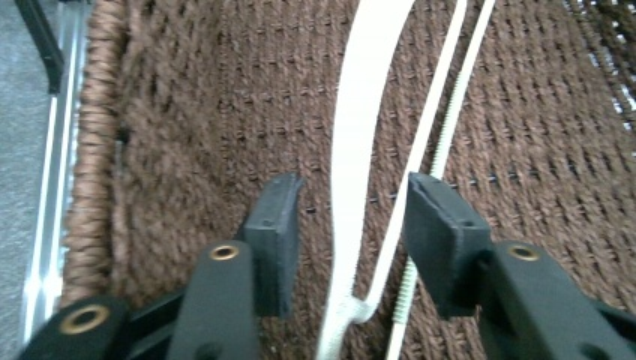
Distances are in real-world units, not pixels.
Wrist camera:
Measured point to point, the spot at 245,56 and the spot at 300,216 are 11.6 centimeters apart.
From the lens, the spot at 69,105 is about 21.1 centimeters away.
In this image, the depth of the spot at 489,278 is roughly 6.8 centimeters.
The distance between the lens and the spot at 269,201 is 8.7 centimeters.
